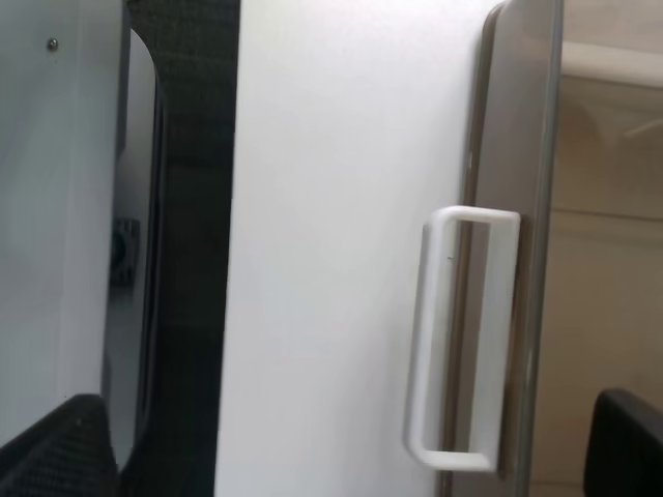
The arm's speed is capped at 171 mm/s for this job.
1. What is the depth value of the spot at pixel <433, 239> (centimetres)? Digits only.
23.4
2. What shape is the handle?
It is a long, narrow rectangular loop with rounded corners.
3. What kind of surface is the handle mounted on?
It is mounted at the edge of a smooth, pale panel that looks like part of an appliance or cabinet.
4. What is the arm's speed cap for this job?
171 mm/s
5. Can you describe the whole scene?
A pale, smooth panel runs from top to bottom through the middle of the view, with a white handle near its right edge. To the left are a dark gap and another light grey panel with a screw, and to the right is a beige area. Dark gripper fingers show at the lower left and lower right corners.
